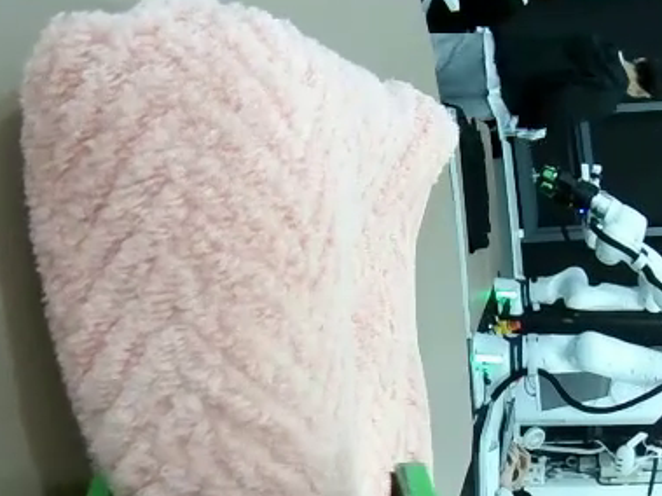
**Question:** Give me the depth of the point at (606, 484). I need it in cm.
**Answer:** 427.6 centimetres

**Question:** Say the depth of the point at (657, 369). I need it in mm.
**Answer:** 1605 millimetres

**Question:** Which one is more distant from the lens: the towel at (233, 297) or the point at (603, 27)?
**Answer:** the point at (603, 27)

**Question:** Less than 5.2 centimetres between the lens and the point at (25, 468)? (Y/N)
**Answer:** N

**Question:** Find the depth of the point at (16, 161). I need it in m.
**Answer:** 0.130 metres

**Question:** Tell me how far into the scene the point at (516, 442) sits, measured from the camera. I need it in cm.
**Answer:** 242.5 centimetres

